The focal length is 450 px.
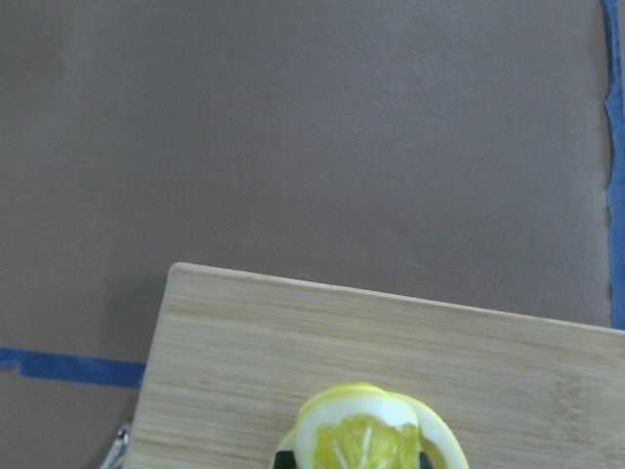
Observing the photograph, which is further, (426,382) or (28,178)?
(28,178)

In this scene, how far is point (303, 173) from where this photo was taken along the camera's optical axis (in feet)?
0.672

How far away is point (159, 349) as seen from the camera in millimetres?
171

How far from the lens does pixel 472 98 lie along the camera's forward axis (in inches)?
8.41

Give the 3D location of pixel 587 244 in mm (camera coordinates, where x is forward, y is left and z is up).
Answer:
(197, -120, -5)

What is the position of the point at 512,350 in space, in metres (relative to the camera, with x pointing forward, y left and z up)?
(0.172, -0.075, -0.045)

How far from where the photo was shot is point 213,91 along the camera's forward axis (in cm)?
21.4

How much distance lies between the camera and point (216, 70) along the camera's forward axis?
21.7cm

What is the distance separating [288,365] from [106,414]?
0.078 meters

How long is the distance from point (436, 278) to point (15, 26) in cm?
23.6

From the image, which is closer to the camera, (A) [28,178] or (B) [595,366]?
(B) [595,366]

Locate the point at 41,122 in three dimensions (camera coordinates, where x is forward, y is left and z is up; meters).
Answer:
(0.210, 0.127, 0.051)

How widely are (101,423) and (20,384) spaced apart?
38 mm

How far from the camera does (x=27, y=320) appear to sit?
18.9 cm

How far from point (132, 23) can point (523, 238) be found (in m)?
0.212

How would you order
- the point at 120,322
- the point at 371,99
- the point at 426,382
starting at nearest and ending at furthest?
the point at 426,382 → the point at 120,322 → the point at 371,99

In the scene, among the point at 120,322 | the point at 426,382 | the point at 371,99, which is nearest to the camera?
the point at 426,382

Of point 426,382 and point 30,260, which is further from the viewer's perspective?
point 30,260

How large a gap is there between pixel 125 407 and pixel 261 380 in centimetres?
5.9

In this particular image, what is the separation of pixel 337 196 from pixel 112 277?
0.103 metres

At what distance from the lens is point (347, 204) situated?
0.661 ft

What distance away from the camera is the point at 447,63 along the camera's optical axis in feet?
0.715

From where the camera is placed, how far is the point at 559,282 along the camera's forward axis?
193mm
